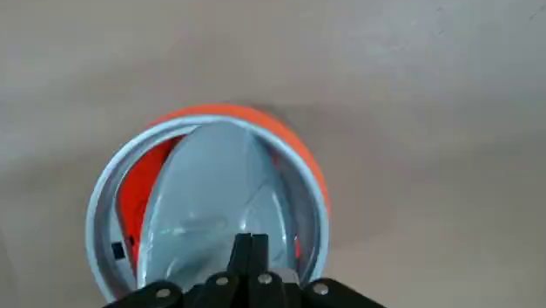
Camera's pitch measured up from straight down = 9°
